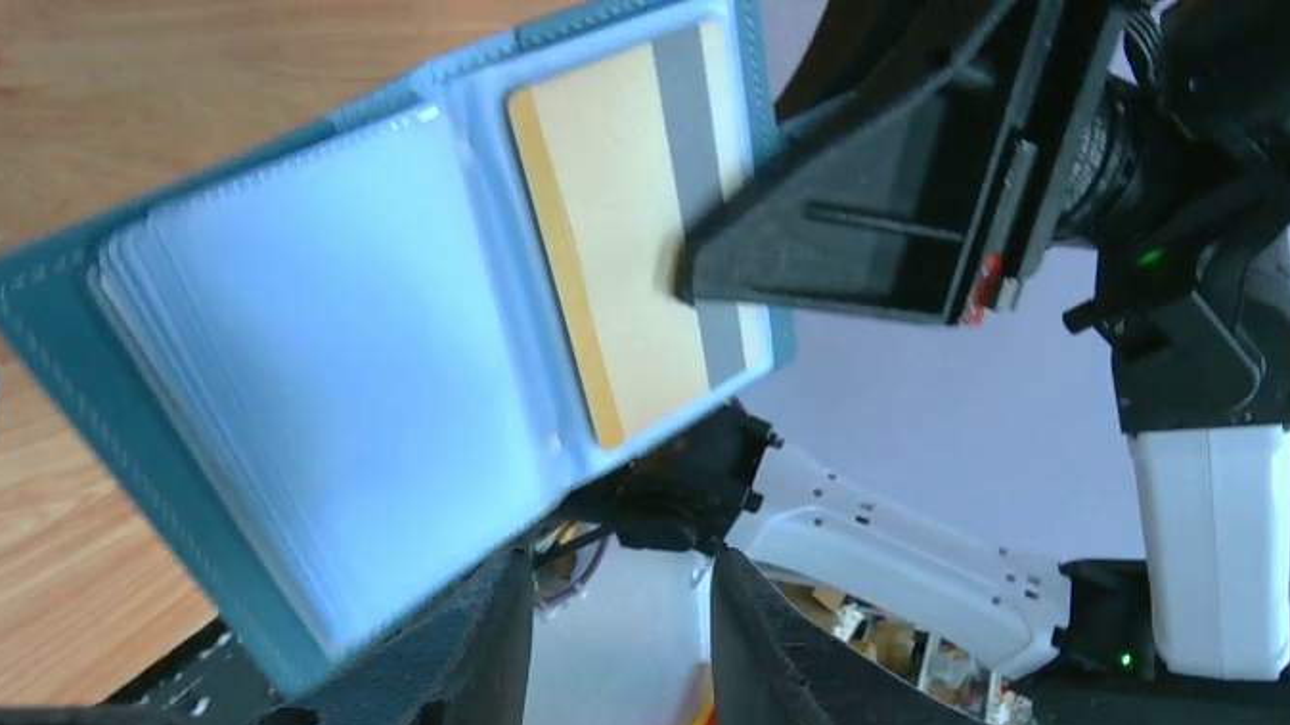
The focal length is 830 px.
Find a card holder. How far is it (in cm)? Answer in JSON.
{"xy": [50, 287], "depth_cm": 11.5}
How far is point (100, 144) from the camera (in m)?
0.274
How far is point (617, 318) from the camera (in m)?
0.187
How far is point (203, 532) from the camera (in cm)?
14.2
